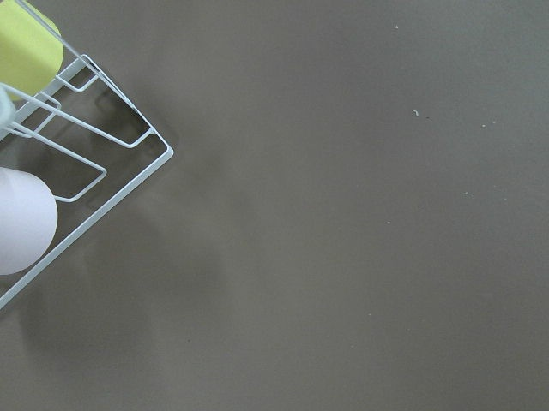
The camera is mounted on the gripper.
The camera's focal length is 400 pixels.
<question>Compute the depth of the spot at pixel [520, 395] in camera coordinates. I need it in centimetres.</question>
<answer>33 centimetres</answer>
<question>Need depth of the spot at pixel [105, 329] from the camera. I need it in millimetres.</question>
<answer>371 millimetres</answer>
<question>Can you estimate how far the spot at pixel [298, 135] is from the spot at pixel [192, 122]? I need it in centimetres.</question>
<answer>10 centimetres</answer>
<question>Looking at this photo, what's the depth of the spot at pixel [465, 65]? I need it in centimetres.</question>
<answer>37 centimetres</answer>
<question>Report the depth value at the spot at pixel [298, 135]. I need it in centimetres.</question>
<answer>38 centimetres</answer>
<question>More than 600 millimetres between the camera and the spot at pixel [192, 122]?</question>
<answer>no</answer>
